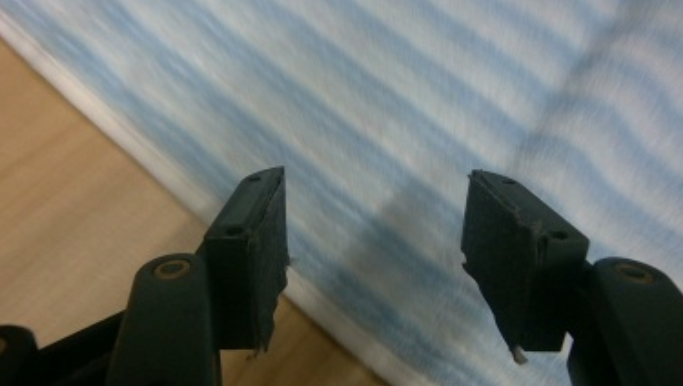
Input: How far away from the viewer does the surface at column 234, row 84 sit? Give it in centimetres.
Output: 13.5 centimetres
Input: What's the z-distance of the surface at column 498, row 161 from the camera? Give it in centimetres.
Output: 13.3 centimetres
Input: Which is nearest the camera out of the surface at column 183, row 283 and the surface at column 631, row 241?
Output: The surface at column 183, row 283
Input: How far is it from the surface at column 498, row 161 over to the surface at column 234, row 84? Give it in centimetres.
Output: 9.3 centimetres
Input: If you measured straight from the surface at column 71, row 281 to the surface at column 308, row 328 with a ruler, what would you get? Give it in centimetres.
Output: 7.3 centimetres
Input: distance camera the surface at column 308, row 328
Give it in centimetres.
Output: 11.8 centimetres
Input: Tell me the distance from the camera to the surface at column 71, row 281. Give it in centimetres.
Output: 11.9 centimetres
